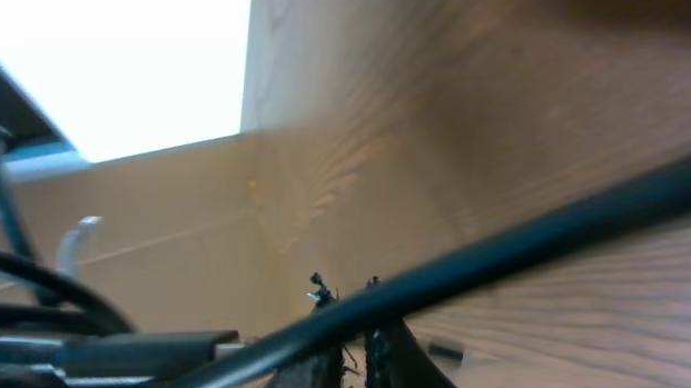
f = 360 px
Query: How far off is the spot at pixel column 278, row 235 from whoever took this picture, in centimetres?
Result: That's 80.9 cm.
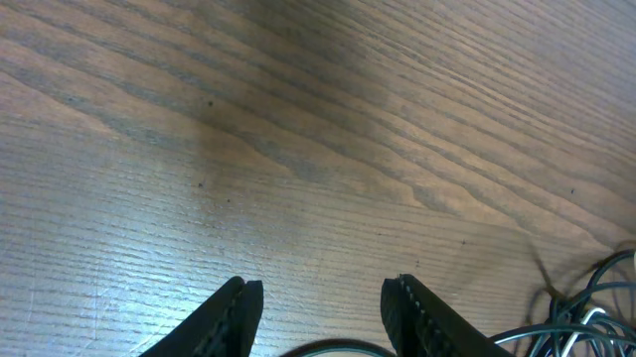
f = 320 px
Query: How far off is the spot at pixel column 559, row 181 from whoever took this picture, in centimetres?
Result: That's 25.0 cm.
